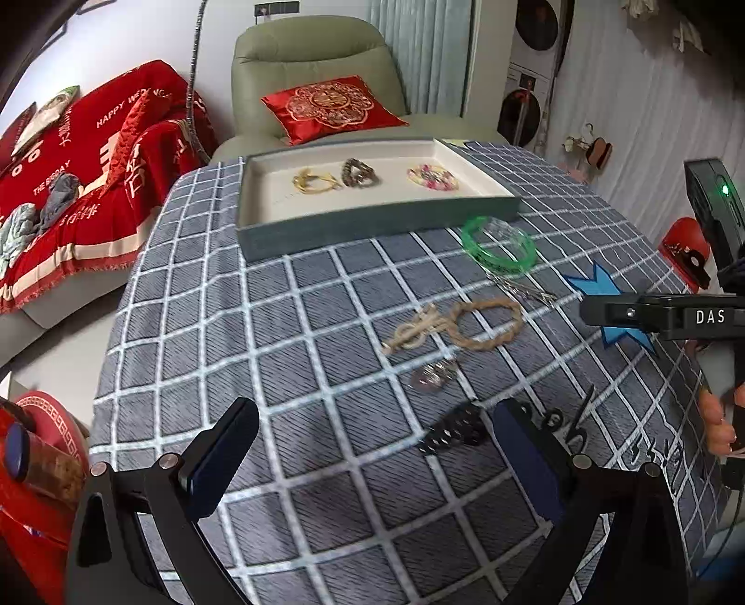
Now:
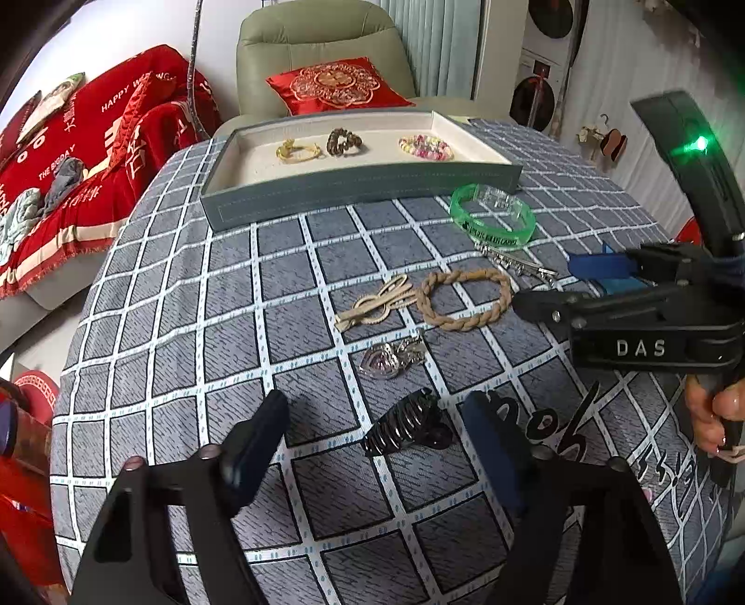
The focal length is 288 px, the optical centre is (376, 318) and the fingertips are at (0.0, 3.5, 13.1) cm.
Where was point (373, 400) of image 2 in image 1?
[421, 411]
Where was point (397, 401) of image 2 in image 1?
[441, 411]
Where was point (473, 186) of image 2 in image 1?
[480, 219]
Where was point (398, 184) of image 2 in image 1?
[414, 218]
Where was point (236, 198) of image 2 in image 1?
[269, 231]
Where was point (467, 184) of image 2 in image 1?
[475, 217]
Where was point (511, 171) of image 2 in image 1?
[512, 202]
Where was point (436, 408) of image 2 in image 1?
[473, 414]
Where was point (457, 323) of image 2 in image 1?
[481, 345]
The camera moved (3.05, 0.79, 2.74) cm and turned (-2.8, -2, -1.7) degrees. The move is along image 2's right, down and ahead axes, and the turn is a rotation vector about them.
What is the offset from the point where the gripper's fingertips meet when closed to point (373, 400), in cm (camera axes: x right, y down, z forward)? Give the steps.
Match in image 1: (421, 411)
Lens distortion: small
Corrected for the turn = (421, 411) rotated by (2.8, 2, 1.7) degrees = (428, 398)
Disparity in x = 428 - 373 = 55 px
Pixels from centre = 428 - 376 = 52 px
Depth = (focal length * move right - pixels from centre * move ahead) / disparity = (288 * 3.05 - 52 * 2.74) / 55 = (878.4 - 142.48) / 55 = 735.92 / 55 = 13.4 cm
Right of the camera = (x - centre x) * depth / focal length = (373 - 376) * 13.4 / 288 = -0.1 cm
Down from the camera = (y - centre y) * depth / focal length = (400 - 318) * 13.4 / 288 = 3.8 cm
Offset = (right, down, depth) - fingertips = (-0.1, 3.8, 13.4) - (0.0, 3.5, 13.1) = (-0.1, 0.3, 0.3) cm
Would closing now pinch that exact spot? yes
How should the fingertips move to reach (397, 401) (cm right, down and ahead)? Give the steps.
Match in image 1: (441, 411)
Lens distortion: small
Corrected for the turn = (441, 411) rotated by (2.8, 2, 1.7) degrees = (448, 398)
Disparity in x = 448 - 397 = 51 px
Pixels from centre = 448 - 376 = 72 px
Depth = (focal length * move right - pixels from centre * move ahead) / disparity = (288 * 3.05 - 72 * 2.74) / 51 = (878.4 - 197.28) / 51 = 681.12 / 51 = 13.4 cm
Right of the camera = (x - centre x) * depth / focal length = (397 - 376) * 13.4 / 288 = 1.0 cm
Down from the camera = (y - centre y) * depth / focal length = (401 - 318) * 13.4 / 288 = 3.9 cm
Offset = (right, down, depth) - fingertips = (1.0, 3.9, 13.4) - (0.0, 3.5, 13.1) = (1.0, 0.4, 0.3) cm
Would closing now pinch that exact spot? yes
